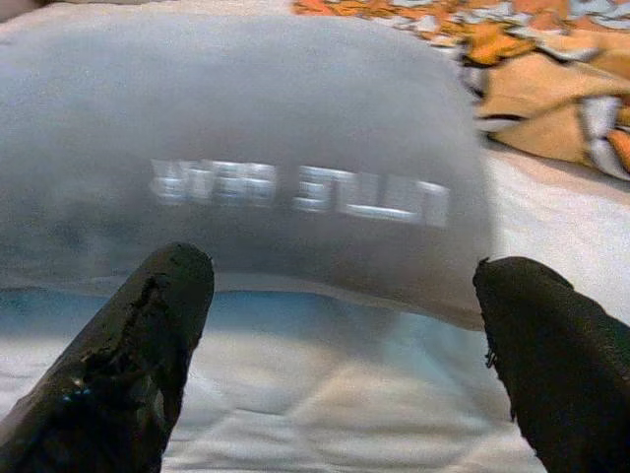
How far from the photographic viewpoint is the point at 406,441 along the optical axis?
0.837ft

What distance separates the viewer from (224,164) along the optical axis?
0.627 feet

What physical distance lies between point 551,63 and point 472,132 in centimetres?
27.2

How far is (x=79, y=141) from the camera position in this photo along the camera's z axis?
0.207 m

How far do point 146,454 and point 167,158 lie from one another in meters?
0.158

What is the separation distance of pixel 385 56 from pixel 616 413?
0.210 meters

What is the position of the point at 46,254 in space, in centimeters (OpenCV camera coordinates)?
(-13.7, 1.1, 20.3)

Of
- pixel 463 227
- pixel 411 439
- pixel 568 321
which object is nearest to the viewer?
pixel 568 321

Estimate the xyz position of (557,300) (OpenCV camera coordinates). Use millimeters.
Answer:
(46, 13, 75)

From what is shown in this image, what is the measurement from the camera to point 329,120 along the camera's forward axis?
0.195 metres

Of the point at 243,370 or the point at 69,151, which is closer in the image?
the point at 69,151

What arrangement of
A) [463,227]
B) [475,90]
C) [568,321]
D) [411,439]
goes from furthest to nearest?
[475,90] → [411,439] → [463,227] → [568,321]

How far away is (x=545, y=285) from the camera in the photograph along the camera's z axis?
0.266ft

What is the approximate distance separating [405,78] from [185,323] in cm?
18.3

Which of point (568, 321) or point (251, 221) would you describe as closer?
point (568, 321)

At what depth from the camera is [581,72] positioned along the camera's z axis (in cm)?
37.7

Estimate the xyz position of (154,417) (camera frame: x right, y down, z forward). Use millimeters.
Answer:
(-26, 30, 64)

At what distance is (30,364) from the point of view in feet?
0.902

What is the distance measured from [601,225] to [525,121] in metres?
0.123

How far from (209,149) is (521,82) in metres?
0.340

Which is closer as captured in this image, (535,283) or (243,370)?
(535,283)

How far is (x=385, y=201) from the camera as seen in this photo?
0.585 ft

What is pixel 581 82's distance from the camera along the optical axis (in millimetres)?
371
